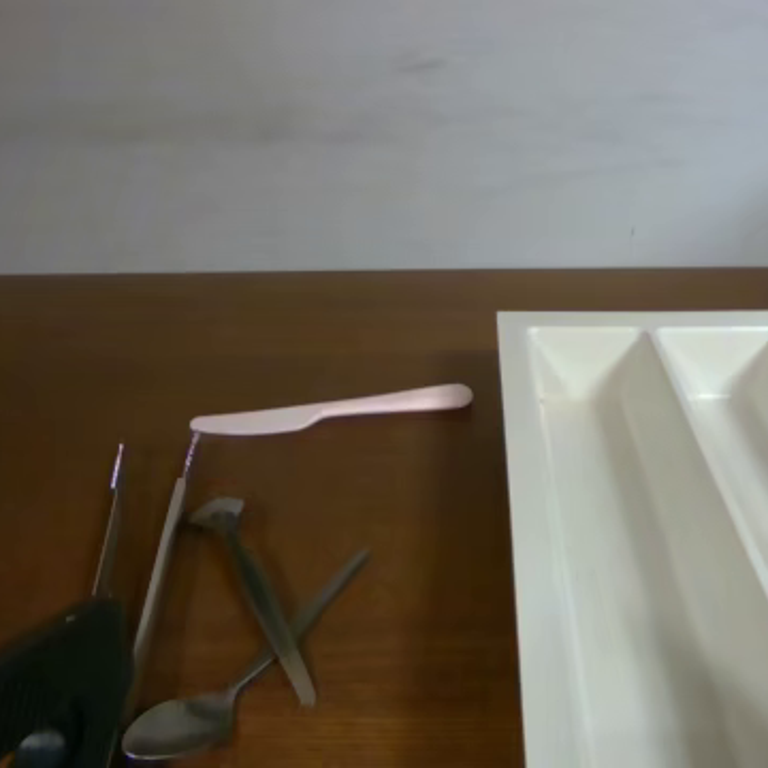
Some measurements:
Prompt: Tell me if the spoon at column 182, row 726 is further right than the fingers. Reply YES or NO.
Response: NO

Prompt: Work out whether, in its camera frame, the gripper shifts up or down to point straight at the spoon at column 182, row 726.
Response: Down

Prompt: Determine the axial distance between the fingertips and the spoon at column 182, row 726. Report lengths in centimetres. Round it.
Response: 11 cm

